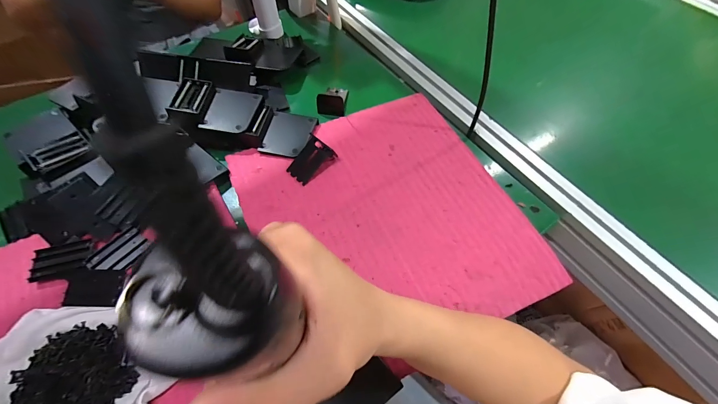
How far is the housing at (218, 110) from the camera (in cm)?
41.4
